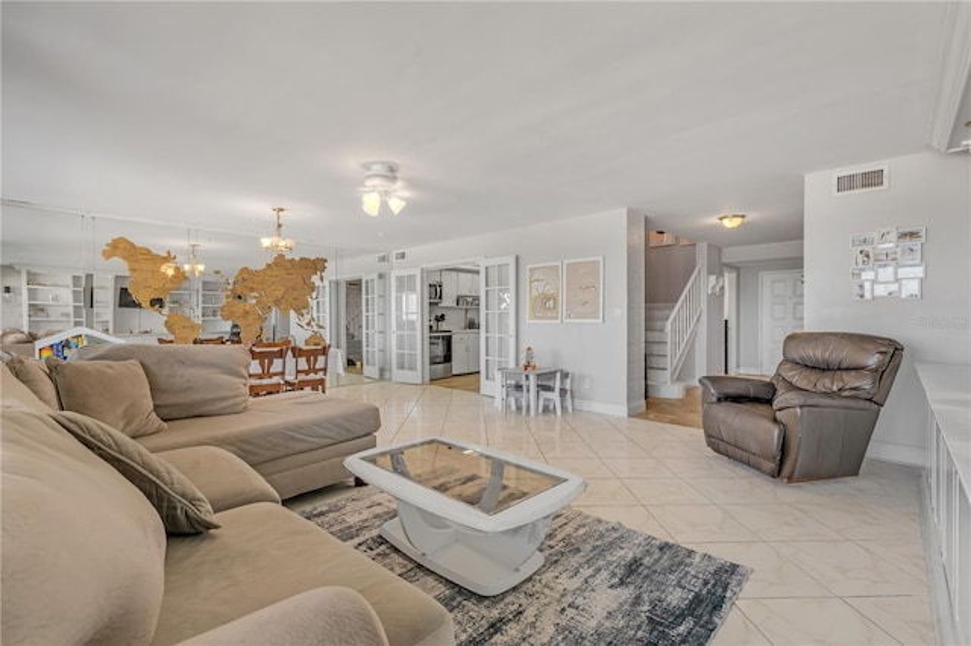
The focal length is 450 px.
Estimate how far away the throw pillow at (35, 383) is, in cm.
202.7
